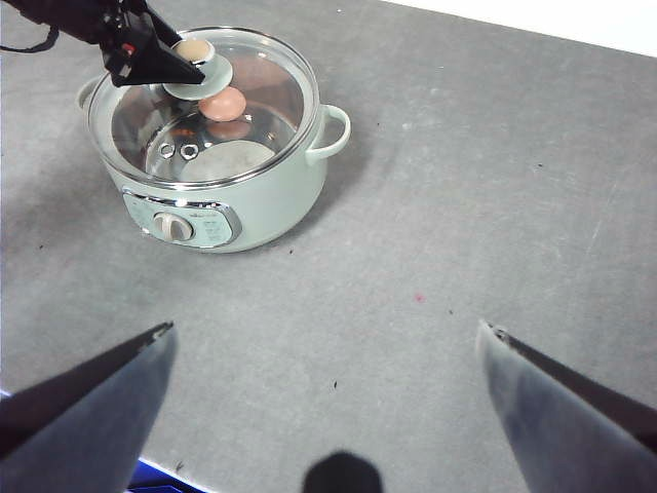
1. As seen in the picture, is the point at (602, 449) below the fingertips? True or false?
True
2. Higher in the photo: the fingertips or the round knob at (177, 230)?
The round knob at (177, 230)
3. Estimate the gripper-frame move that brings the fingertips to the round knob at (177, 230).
0.159 m left, 0.082 m down, 0.323 m forward
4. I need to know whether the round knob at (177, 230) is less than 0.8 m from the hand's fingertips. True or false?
True
